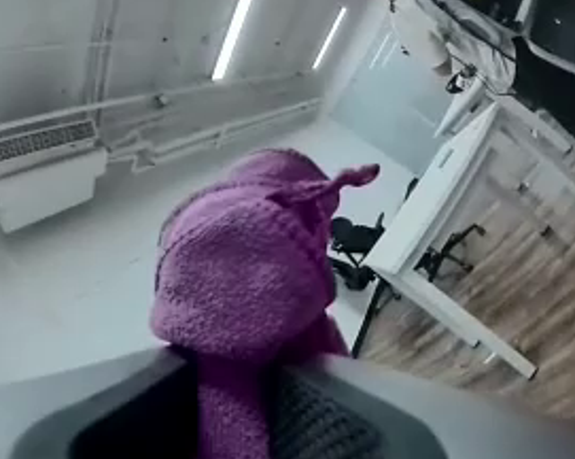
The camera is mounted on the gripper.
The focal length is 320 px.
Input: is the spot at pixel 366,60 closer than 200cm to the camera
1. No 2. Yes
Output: 1
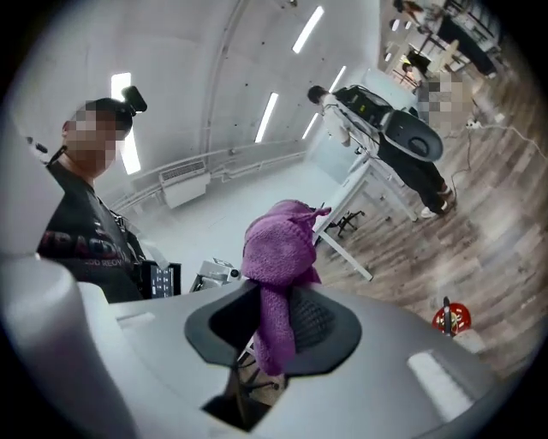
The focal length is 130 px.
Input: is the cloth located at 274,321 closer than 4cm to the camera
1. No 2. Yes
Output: 1
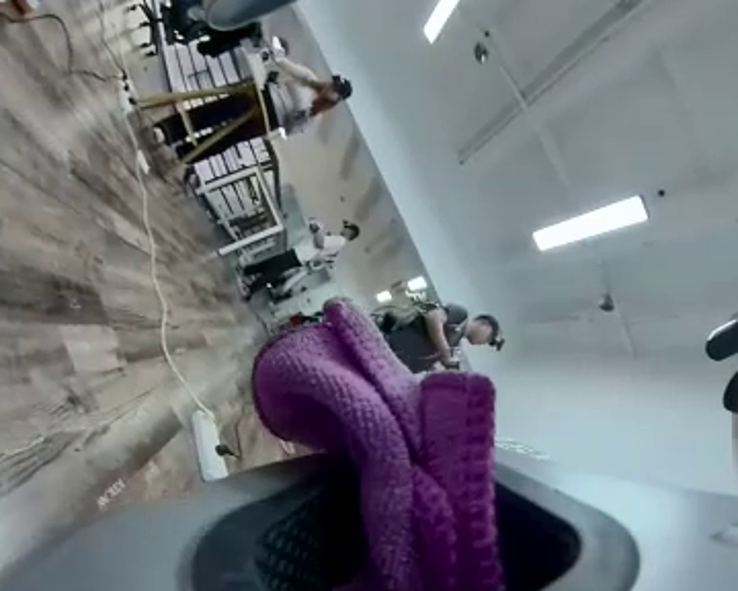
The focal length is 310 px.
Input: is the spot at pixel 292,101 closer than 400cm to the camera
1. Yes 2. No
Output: 1
